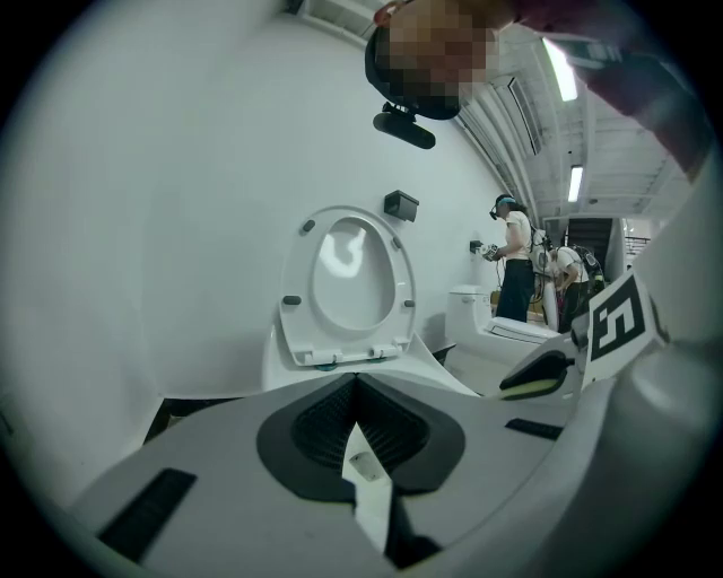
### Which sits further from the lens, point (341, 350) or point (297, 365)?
point (341, 350)

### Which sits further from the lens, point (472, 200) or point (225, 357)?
point (472, 200)

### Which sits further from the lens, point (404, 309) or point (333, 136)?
point (333, 136)

